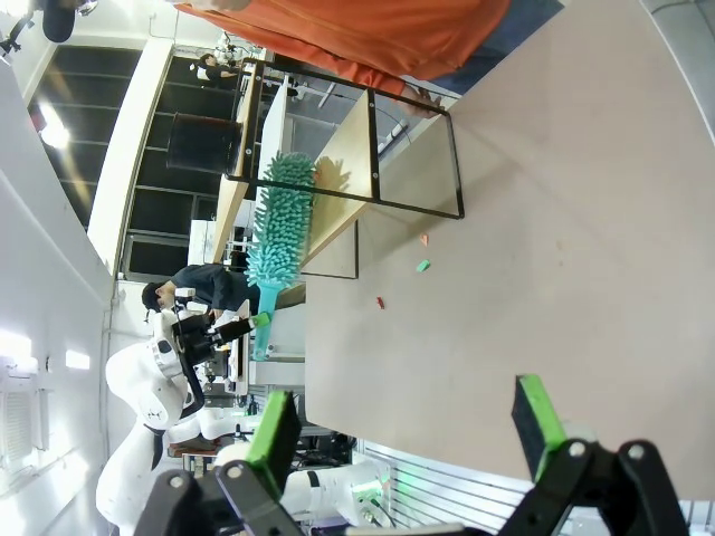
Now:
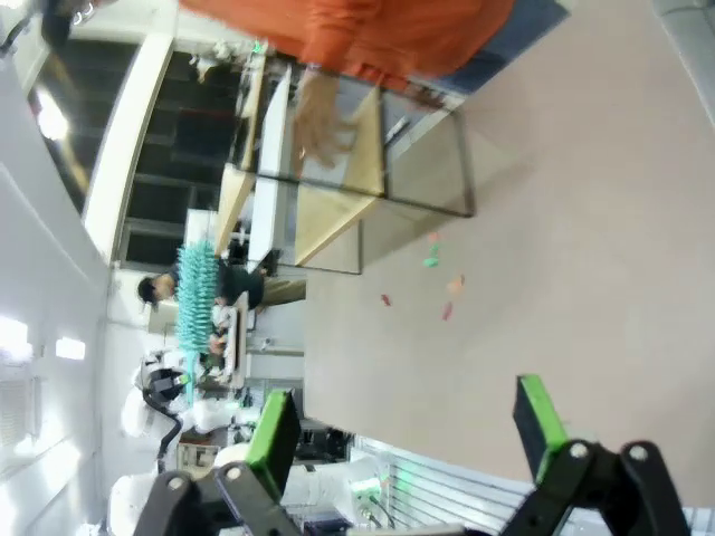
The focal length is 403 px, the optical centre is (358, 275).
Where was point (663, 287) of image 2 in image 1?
[651, 282]
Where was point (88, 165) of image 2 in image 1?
[90, 175]
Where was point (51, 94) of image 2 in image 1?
[52, 104]
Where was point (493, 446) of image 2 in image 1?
[488, 445]
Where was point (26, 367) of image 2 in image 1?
[33, 379]
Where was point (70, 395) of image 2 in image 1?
[76, 405]
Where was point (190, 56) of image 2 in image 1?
[190, 61]
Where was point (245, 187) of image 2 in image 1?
[239, 192]
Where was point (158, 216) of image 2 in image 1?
[159, 226]
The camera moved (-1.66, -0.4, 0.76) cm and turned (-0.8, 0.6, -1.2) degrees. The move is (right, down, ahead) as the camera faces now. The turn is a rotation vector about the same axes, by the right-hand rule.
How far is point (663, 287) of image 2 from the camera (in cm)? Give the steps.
Same point in image 1: (651, 282)
Lens distortion: too large to triangulate
Estimated depth: about 32.0 cm
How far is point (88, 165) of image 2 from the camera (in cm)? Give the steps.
Same point in image 1: (90, 175)
Lens distortion: too large to triangulate
Estimated depth: about 450.4 cm
